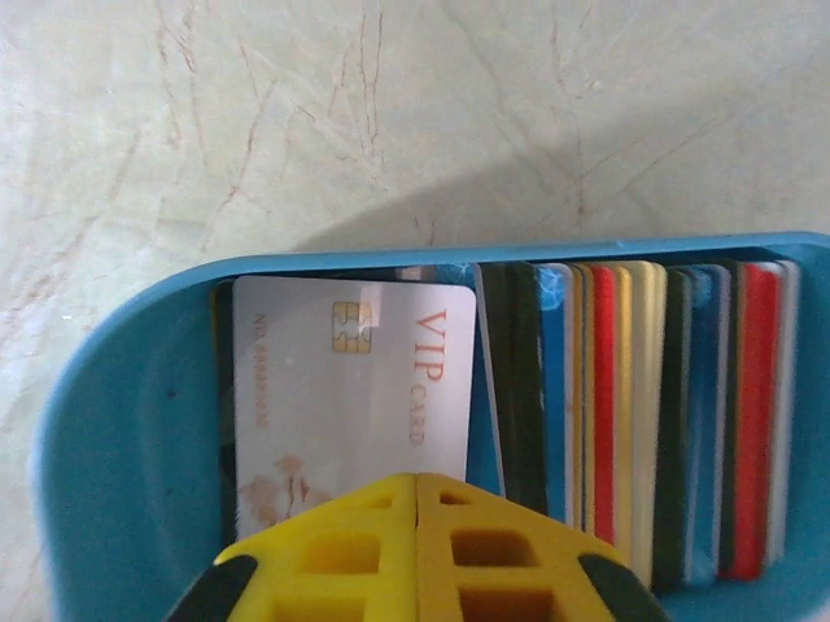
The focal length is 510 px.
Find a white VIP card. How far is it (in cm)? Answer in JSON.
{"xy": [352, 376], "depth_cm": 11.2}
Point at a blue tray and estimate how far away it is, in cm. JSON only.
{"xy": [118, 454], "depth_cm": 10.6}
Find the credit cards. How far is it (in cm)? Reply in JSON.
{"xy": [623, 390], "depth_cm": 12.1}
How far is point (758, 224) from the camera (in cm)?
16.3
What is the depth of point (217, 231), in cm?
12.4
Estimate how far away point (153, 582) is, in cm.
11.2
